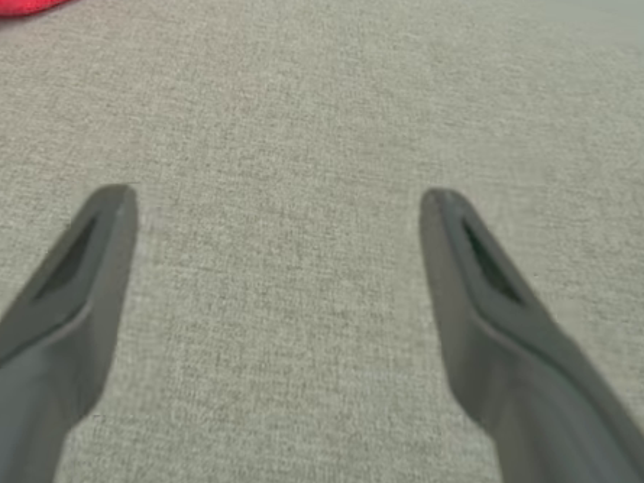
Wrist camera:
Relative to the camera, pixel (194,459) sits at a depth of eighteen centimetres.
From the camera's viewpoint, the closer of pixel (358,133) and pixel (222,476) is pixel (222,476).
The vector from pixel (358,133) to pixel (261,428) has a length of thirteen centimetres.
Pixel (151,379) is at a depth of nineteen centimetres.
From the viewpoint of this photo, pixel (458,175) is twenty-seven centimetres away.
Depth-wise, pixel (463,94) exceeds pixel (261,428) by thirteen centimetres.
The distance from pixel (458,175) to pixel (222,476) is fifteen centimetres.
